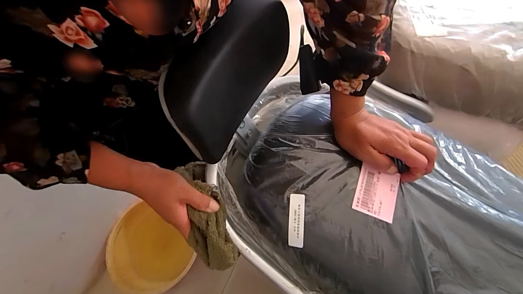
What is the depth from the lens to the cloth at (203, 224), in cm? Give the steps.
Edges: (187, 164), (221, 270)
True size parallel to the image plane ≈ 16.9 cm
Apparent size = √((221 − 187)² + (270 − 164)²) = 111 px
Focal length ≈ 240 px
Depth = focal length × true size / apparent size = 240 × 16.9 / 111 = 36.5 cm
